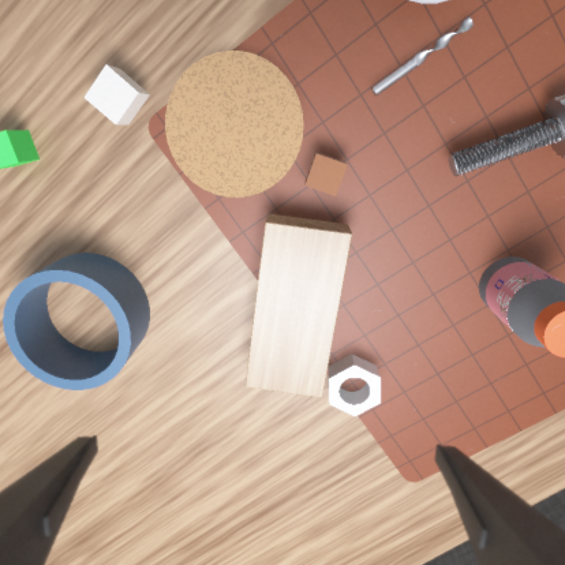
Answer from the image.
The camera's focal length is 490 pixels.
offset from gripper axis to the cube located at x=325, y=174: Right by 3.6 centimetres / up by 4.5 centimetres.
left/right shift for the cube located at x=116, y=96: Left by 10.0 centimetres.
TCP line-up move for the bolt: Right by 17.9 centimetres / up by 7.3 centimetres.
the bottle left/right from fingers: Right by 16.0 centimetres.
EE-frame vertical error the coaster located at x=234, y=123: Up by 7.8 centimetres.
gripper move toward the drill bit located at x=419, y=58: Right by 9.5 centimetres / up by 11.8 centimetres / forward by 25.4 centimetres.
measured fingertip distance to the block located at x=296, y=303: 24.0 centimetres.
